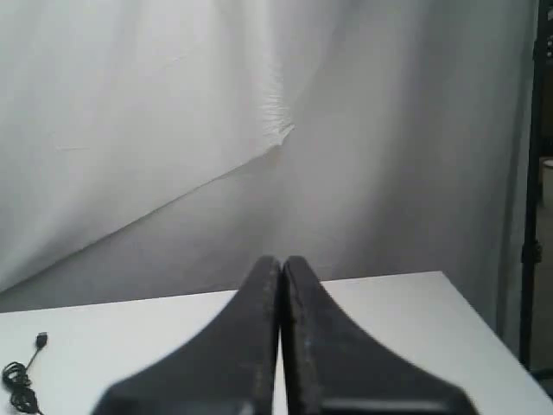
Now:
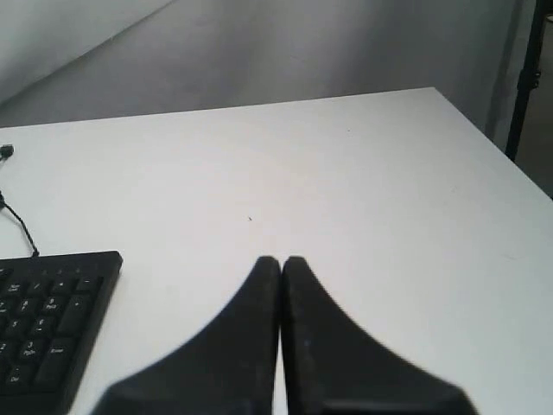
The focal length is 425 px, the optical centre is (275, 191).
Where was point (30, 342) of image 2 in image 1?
out of view
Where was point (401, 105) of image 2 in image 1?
[410, 291]
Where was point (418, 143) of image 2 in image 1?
[429, 340]
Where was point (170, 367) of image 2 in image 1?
on the gripper
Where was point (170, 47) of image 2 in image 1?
[197, 221]
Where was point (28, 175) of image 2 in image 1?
[59, 370]
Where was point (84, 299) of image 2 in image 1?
out of view
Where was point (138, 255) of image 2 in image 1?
out of view
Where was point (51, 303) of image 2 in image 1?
out of view
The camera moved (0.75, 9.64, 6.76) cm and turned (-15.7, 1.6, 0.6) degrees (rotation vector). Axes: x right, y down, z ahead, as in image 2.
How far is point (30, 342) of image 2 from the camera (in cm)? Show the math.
Same point in image 1: out of view, so can't triangulate
Depth by eye ≈ 29.8 cm
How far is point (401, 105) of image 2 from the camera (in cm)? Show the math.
Same point in image 1: (410, 291)
Lens distortion: small
With the camera's turn undone = (410, 291) rotated by (15.7, -1.6, -0.6) degrees = (394, 171)
Disparity in y = 171 − 105 = 66 px
Pixels from centre = 171 − 191 = -20 px
Depth = (focal length × move down − pixels from centre × move ahead) ÷ disparity = (425 × 9.64 − (-20) × 6.76) ÷ 66 = (4097 − (-135.2)) ÷ 66 = 4232.2 ÷ 66 = 64.1 cm
